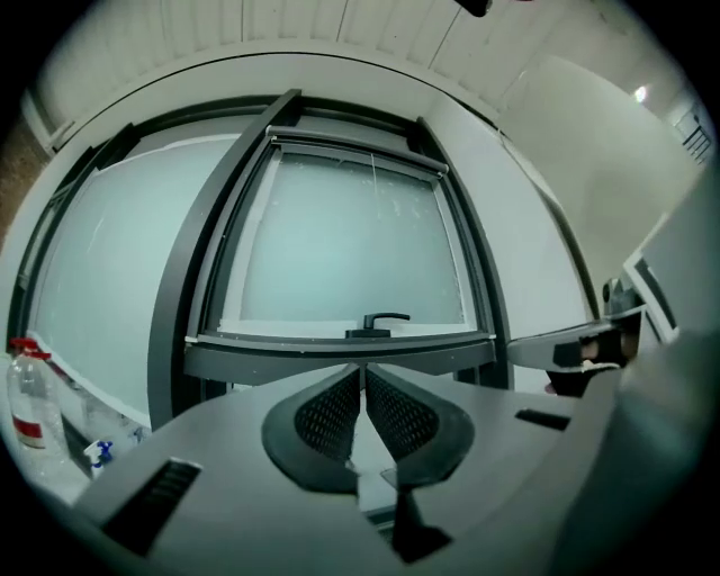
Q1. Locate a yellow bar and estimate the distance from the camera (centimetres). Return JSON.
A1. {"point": null, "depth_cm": null}

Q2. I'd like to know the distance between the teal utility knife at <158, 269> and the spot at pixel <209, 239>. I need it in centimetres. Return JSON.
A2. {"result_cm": null}

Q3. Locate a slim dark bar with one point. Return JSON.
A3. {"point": [357, 155]}

